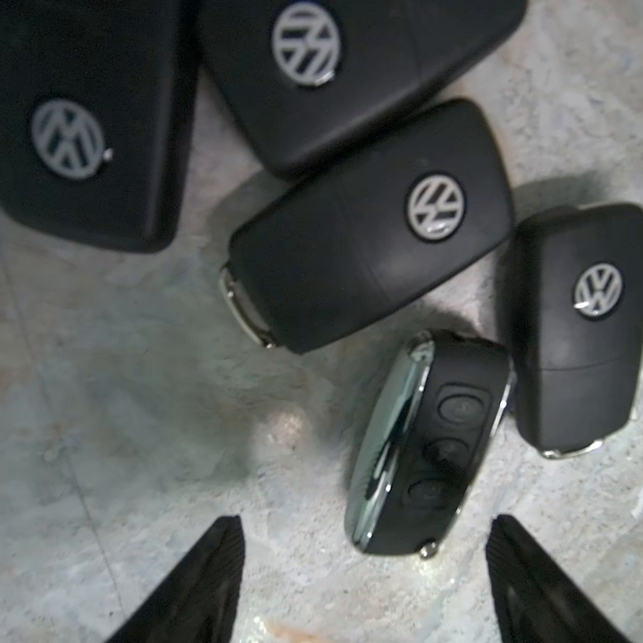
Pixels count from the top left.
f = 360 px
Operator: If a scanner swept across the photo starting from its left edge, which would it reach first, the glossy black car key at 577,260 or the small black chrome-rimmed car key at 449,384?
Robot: The small black chrome-rimmed car key.
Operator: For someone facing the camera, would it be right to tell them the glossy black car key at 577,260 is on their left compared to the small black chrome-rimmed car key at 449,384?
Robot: Yes.
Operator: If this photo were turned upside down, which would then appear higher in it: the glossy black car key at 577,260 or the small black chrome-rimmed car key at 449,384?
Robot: The small black chrome-rimmed car key.
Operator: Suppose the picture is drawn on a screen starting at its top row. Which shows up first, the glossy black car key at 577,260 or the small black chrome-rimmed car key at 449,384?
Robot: The glossy black car key.
